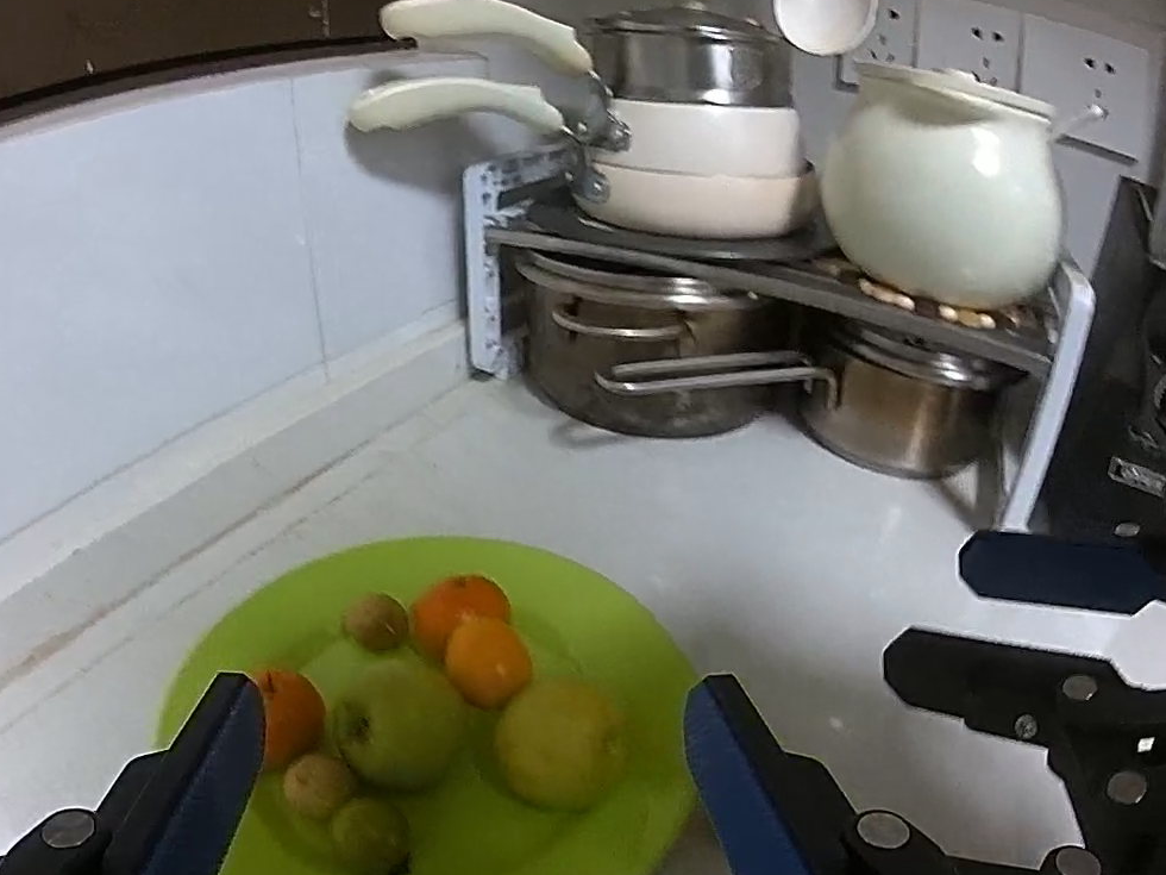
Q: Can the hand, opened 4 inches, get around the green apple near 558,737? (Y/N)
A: Y
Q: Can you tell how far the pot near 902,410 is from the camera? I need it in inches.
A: 16.0
